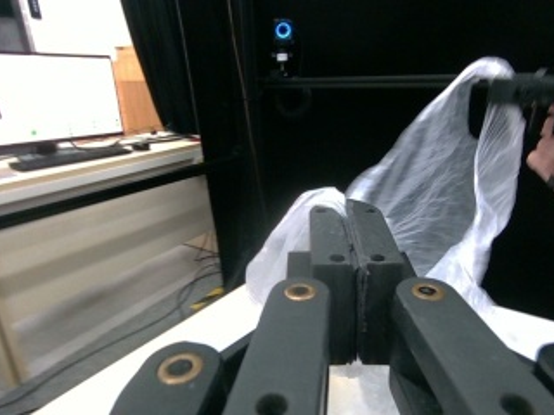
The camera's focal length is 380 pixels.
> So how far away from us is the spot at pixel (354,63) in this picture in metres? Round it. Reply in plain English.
Along the camera's viewing axis, the spot at pixel (354,63) is 1.4 m out.
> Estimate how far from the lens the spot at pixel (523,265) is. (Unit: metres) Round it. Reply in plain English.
From the viewpoint of this photo, the spot at pixel (523,265) is 1.3 m away.
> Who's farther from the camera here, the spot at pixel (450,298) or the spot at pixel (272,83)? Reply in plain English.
Looking at the spot at pixel (450,298) and the spot at pixel (272,83), the one further back is the spot at pixel (272,83).
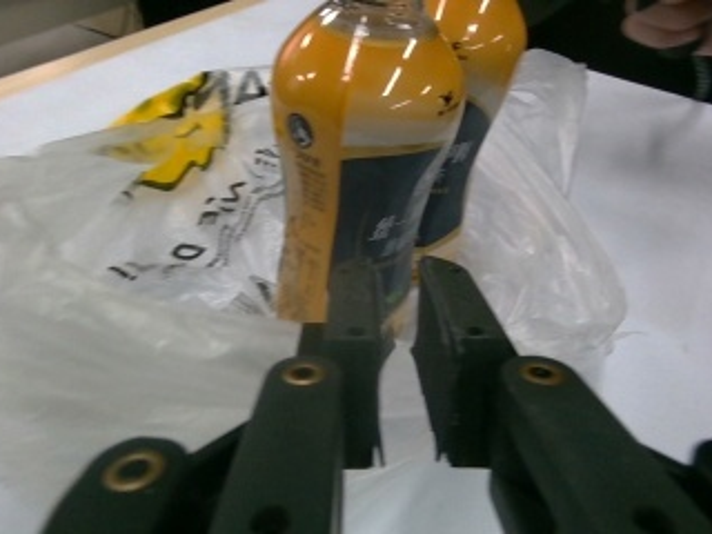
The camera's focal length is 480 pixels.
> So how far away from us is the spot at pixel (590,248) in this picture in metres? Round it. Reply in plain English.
Along the camera's viewing axis, the spot at pixel (590,248) is 0.3 m out.
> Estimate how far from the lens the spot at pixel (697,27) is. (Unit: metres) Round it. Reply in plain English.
From the viewpoint of this photo, the spot at pixel (697,27) is 0.3 m away.
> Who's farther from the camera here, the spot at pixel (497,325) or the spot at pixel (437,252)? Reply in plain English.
Looking at the spot at pixel (497,325) and the spot at pixel (437,252), the one further back is the spot at pixel (437,252).
